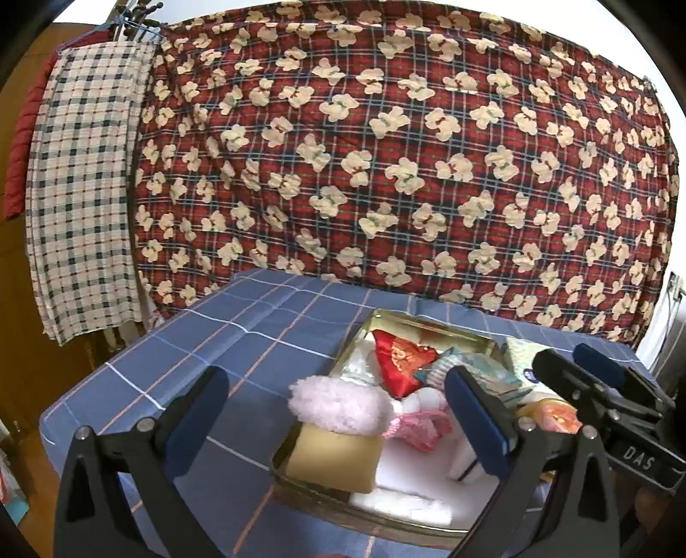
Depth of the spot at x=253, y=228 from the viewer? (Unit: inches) 24 in.
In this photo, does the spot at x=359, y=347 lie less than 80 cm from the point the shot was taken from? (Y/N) Y.
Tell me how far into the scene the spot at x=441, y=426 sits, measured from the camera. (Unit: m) 0.20 m.
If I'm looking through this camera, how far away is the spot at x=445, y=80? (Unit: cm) 37 cm.
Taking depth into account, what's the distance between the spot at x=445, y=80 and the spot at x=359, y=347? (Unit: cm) 54 cm.
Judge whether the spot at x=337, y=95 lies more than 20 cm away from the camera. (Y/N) Y.
